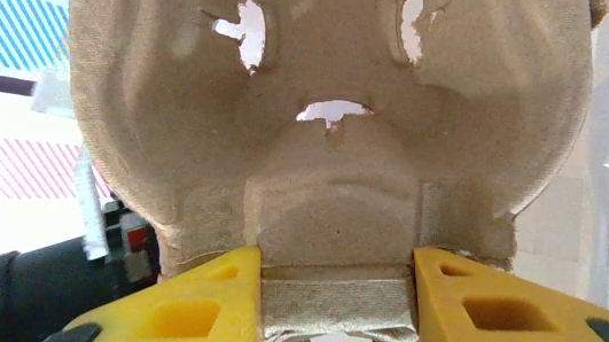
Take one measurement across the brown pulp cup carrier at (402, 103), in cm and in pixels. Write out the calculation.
Physical size ≈ 10.2 cm
Edges: (75, 103), (586, 103)
Size in pixels = 586 − 75 = 511 px
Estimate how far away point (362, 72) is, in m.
0.13
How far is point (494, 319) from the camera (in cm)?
7.2
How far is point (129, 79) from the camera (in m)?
0.09
